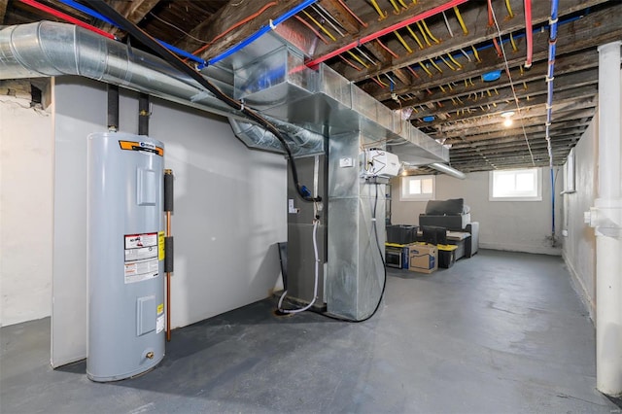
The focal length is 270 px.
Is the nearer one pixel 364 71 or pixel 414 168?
pixel 364 71

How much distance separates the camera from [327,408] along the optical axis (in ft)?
5.16

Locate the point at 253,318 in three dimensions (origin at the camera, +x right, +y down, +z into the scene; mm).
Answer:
(-605, 1164, 2830)

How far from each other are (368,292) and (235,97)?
231 centimetres

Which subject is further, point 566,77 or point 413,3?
point 566,77

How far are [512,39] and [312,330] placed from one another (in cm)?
281

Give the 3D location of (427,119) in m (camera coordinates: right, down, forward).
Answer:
(1.51, -1.14, 3.52)

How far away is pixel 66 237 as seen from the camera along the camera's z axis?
6.48 feet

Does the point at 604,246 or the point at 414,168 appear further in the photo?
the point at 414,168

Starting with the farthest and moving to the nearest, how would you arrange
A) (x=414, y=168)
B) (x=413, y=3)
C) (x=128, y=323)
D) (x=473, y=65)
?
(x=414, y=168), (x=473, y=65), (x=128, y=323), (x=413, y=3)

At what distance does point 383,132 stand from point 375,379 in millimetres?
2265

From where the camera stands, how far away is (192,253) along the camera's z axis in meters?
2.68

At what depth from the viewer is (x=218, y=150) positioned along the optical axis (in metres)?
2.90

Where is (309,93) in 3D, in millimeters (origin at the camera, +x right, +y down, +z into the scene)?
(-10, -815, 1948)

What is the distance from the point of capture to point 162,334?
6.61 feet

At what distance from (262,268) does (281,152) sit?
4.90ft

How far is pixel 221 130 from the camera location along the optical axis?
9.57ft

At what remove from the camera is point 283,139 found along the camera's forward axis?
2.67 meters

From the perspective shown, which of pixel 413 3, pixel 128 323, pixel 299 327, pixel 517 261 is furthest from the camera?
pixel 517 261

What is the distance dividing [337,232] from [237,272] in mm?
1239

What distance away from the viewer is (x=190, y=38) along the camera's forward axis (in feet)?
6.30

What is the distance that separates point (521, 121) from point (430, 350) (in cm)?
315

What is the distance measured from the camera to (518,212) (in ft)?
23.4
